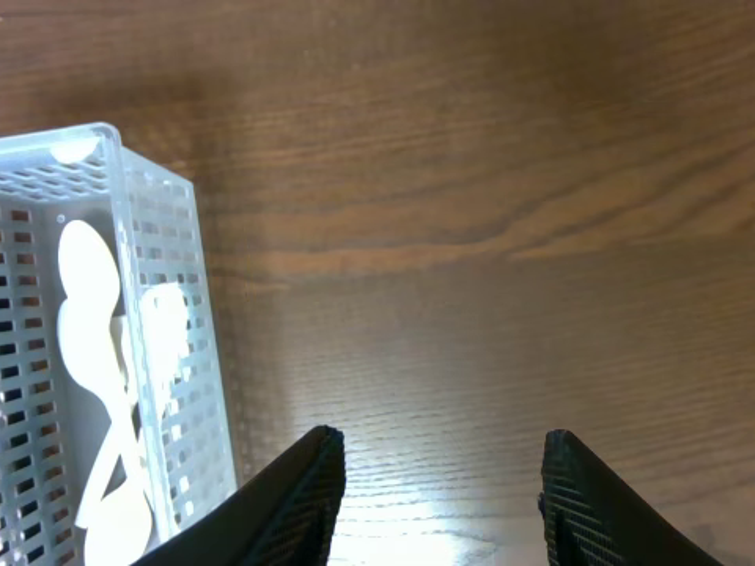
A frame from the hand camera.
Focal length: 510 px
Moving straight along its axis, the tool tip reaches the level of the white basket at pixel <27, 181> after 0.206 m.
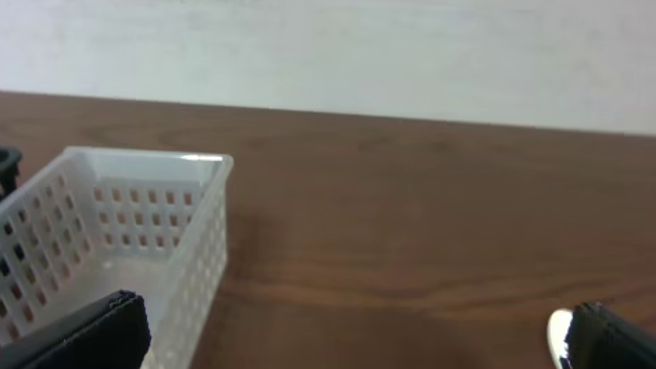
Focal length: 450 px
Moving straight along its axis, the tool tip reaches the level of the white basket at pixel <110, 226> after 0.232 m.
